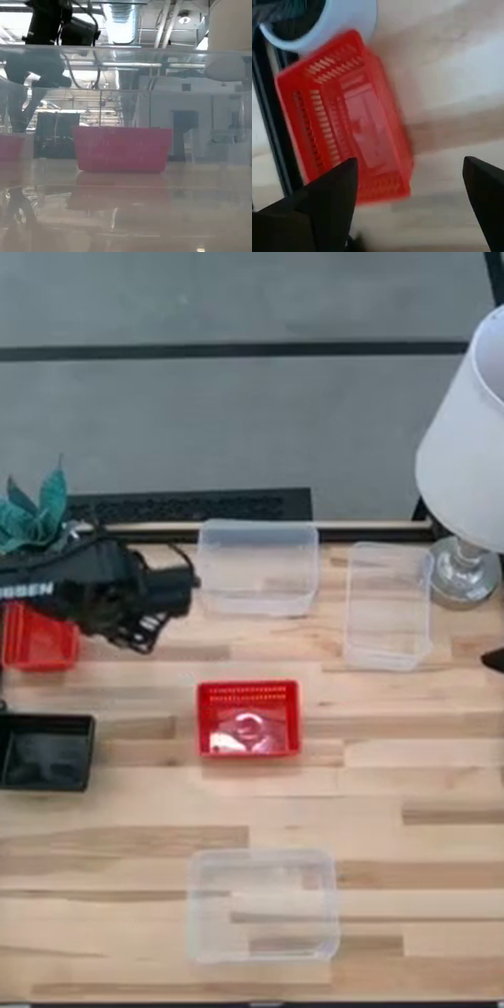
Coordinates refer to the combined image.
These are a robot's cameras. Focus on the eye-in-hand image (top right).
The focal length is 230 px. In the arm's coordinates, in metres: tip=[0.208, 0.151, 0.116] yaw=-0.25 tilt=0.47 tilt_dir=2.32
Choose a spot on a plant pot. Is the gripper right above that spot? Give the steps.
Plant pot: pixel (320, 25)
Where the gripper would land: (452, 134)
Offset right in the picture ≈ -0.102 m
Offset up in the picture ≈ 0.100 m
Picture right, in the arm's axes = (cos(yaw), sin(yaw)) = (cos(-0.25), sin(-0.25)) = (0.969, -0.247)
Picture up, in the arm's axes = (-sin(yaw), cos(yaw)) = (0.247, 0.969)
Move = offset right * picture right + offset up * picture up = -0.102 * (0.969, -0.247) + 0.100 * (0.247, 0.969) = (-0.074, 0.122) m
Goal = tip + move = (0.208, 0.151) + (-0.074, 0.122) = (0.134, 0.273) m
Distance to move = sqrt((-0.074)^2 + 0.122^2) = 0.143 m
Lined up (within 0.02 m)? 0.143 >= 0.02, so no
